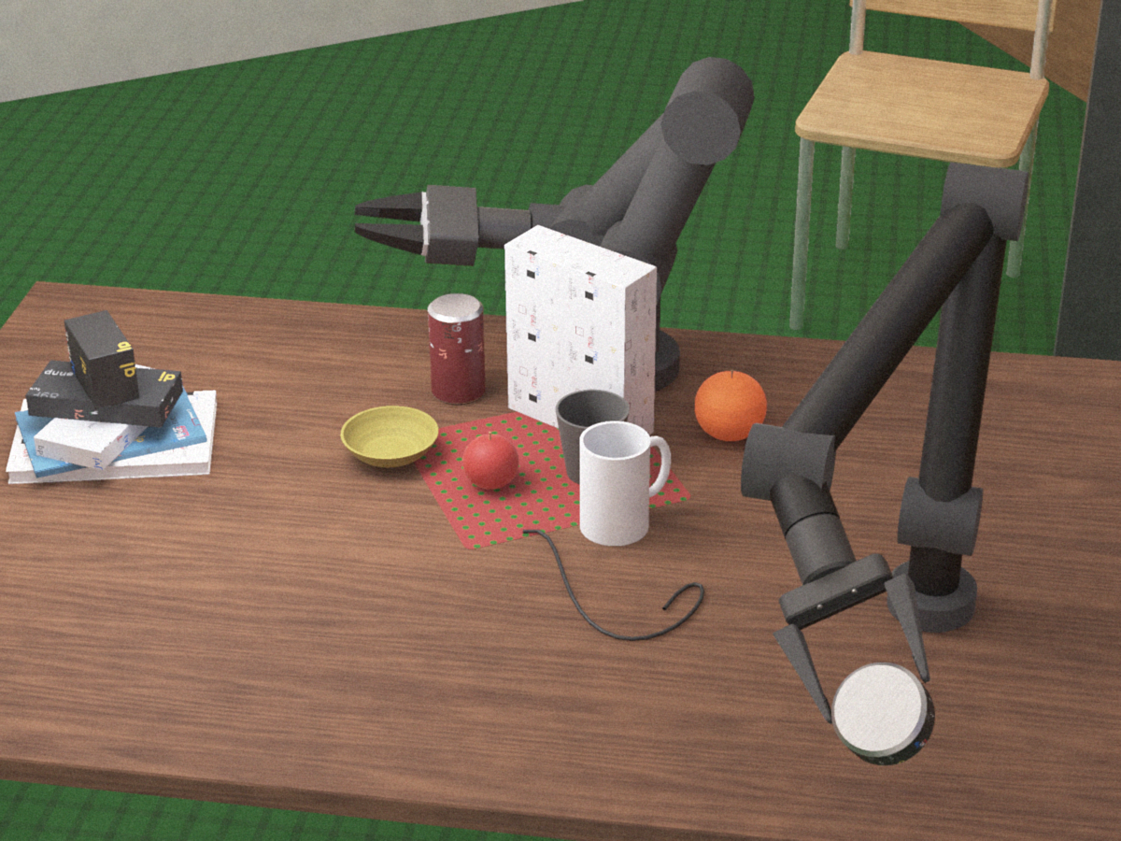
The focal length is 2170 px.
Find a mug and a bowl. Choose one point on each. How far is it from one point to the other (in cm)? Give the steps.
Mug: at (617, 481), depth ~ 233.4 cm
Bowl: at (390, 435), depth ~ 256.1 cm
Gap across the image ~ 26.7 cm
Depth gap = 256.1 - 233.4 = 22.7 cm
Total distance = sqrt(gap across the image**2 + depth gap**2) = sqrt(26.7**2 + 22.7**2) = 35.0 cm
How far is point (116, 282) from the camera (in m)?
4.694
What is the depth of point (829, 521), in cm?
196.2
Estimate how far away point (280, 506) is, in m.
2.448
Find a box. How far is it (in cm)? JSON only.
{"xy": [102, 359], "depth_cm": 244.2}
